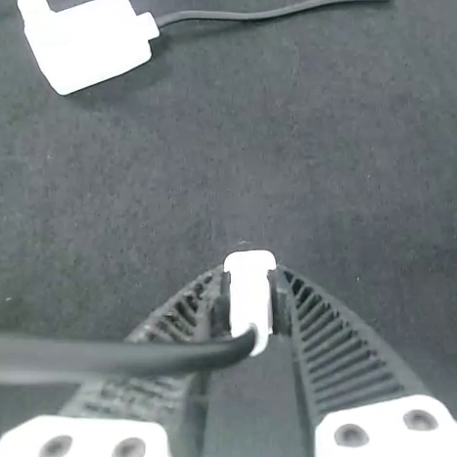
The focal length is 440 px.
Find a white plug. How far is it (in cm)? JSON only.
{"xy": [85, 44], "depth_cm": 20.3}
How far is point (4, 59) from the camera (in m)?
0.216
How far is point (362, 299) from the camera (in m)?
0.200
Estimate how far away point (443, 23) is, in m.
0.245
